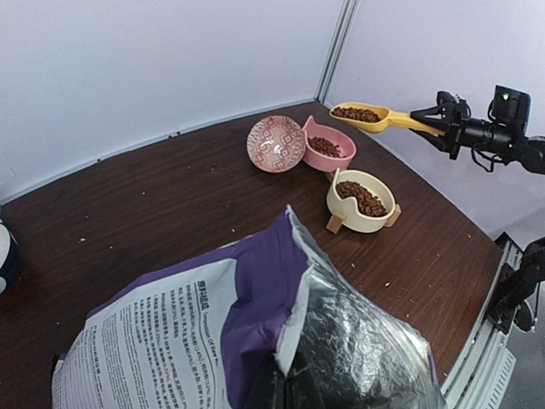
**Question:** What distance is the surface at <253, 272> from the camera at (metres)? Just the number.
**Answer:** 0.140

**Question:** depth from camera for the surface at <518, 342>
[metres] Just the number.
**Answer:** 0.390

**Question:** Distance of the surface at <350, 152> from the lens (metres)? Just the number.
**Answer:** 0.625

**Question:** How far are the surface at <423, 48> and the surface at <377, 239> from each other (metres)? Just the number.
**Answer:** 0.518

